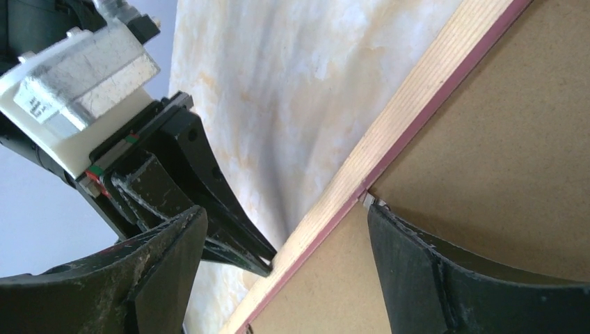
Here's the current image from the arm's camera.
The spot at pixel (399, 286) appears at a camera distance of 10.8 centimeters.
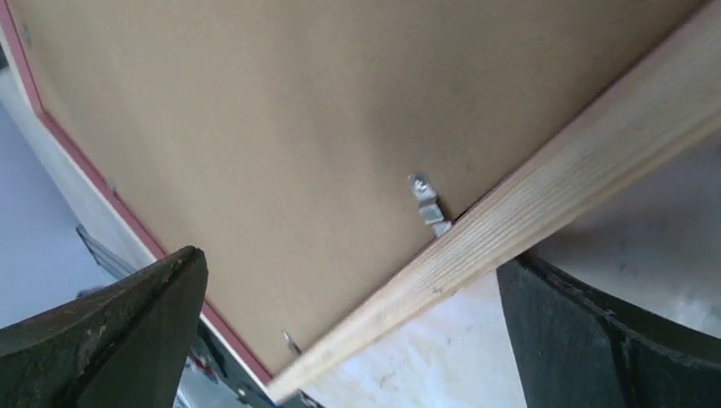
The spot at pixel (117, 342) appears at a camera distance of 9.5 centimeters.
